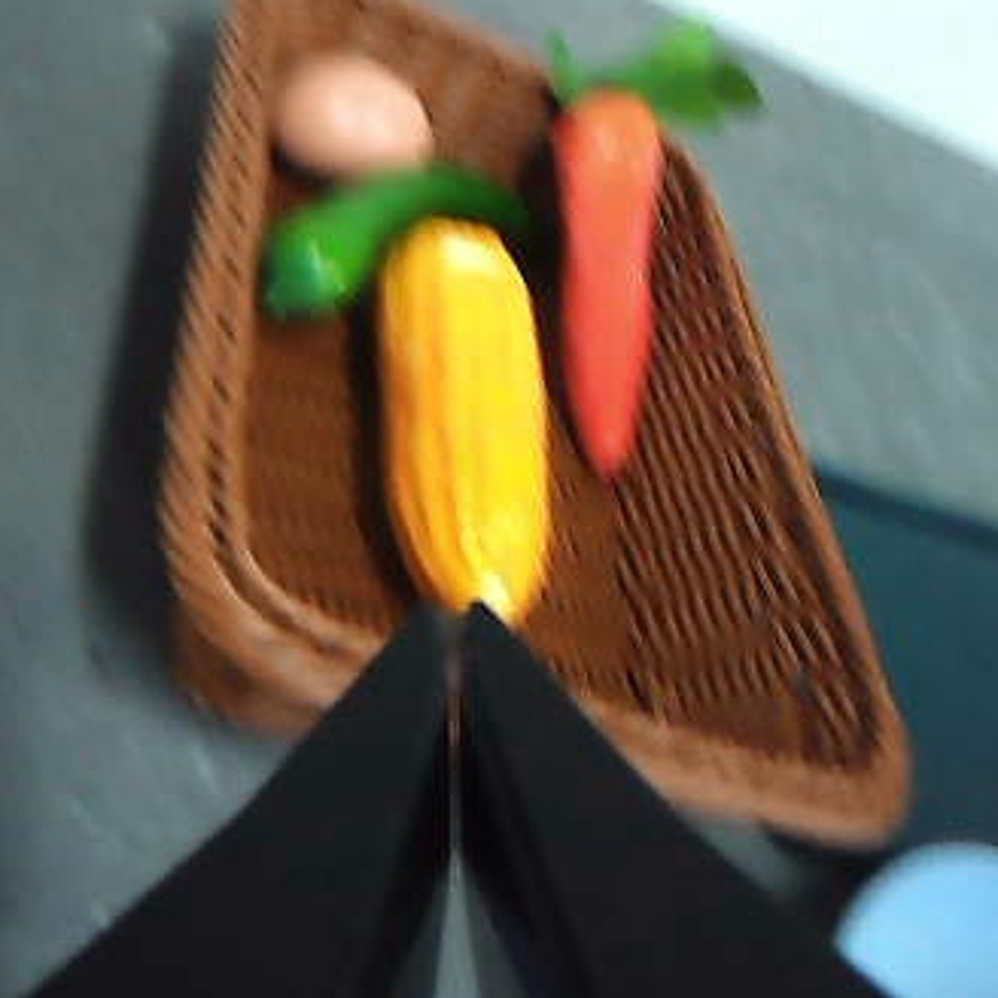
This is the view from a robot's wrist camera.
Question: Where would you grab the green pepper seen at <327, 247>, its left or right side, to pull it in toward the middle of the image?
A: left B: right
Answer: B

Question: If a horizontal line sweeps up the photo from its bottom edge, which would it touch first, the egg seen at <354, 117> or the corn?
A: the egg B: the corn
Answer: B

